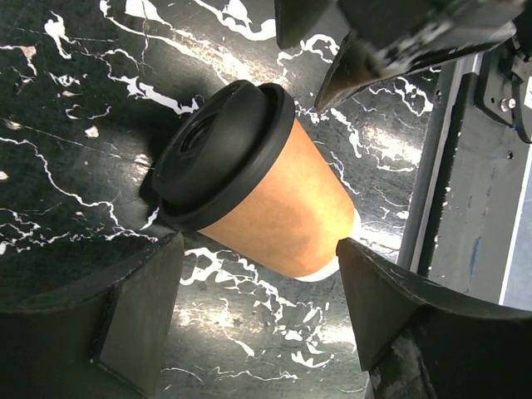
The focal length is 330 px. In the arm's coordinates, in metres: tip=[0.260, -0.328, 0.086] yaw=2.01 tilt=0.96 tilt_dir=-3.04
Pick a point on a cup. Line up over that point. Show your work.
Cup: pixel (283, 208)
Spot straight below the gripper: (255, 242)
Error right in the image: about 0.008 m
Error up in the image: about 0.017 m
Image right, in the arm's axes = (cos(yaw), sin(yaw)) = (cos(2.01), sin(2.01)) = (-0.425, 0.905)
Image up, in the arm's axes = (-sin(yaw), cos(yaw)) = (-0.905, -0.425)
Move = error right * image right + error up * image up = 0.008 * (-0.425, 0.905) + 0.017 * (-0.905, -0.425) = (-0.019, 0.000) m
Target = tip + move = (0.260, -0.328) + (-0.019, 0.000) = (0.241, -0.328) m
Distance to move = sqrt((-0.019)^2 + 0.000^2) = 0.019 m
Already lined up (within 0.02 m)? 0.019 < 0.02, so yes
